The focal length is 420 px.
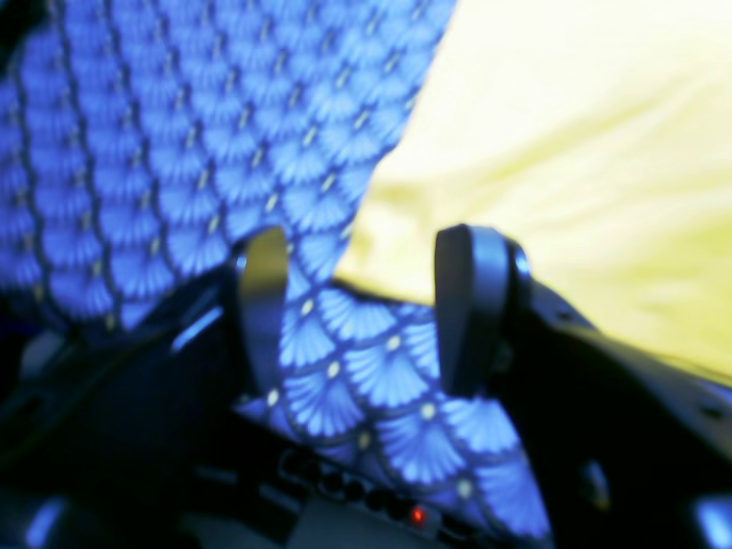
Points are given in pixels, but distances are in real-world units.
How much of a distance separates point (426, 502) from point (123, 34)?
0.949 feet

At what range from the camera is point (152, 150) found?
0.211 meters

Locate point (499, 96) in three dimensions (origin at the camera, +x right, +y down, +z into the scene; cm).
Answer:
(6.6, -8.8, 20.6)

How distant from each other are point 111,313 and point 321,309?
3.63 inches

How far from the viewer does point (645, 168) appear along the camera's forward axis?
0.617ft

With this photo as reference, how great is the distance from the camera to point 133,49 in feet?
0.770

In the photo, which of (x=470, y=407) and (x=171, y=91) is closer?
(x=470, y=407)

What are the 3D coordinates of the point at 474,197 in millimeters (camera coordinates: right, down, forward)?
(49, -34, 186)

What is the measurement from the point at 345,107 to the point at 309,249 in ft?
0.260

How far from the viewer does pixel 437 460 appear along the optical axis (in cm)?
15.2

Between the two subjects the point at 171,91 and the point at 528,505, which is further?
the point at 171,91

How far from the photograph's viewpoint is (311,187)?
0.197 metres

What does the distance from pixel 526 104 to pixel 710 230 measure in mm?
98

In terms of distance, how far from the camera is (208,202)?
19.8 centimetres

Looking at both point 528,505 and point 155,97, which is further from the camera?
point 155,97

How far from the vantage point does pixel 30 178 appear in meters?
0.208

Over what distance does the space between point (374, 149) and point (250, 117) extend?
0.068 meters

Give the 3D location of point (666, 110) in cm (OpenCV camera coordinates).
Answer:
(14.4, -7.8, 19.8)

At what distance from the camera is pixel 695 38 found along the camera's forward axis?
211mm

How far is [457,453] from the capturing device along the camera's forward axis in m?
0.153

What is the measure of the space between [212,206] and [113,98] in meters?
0.093
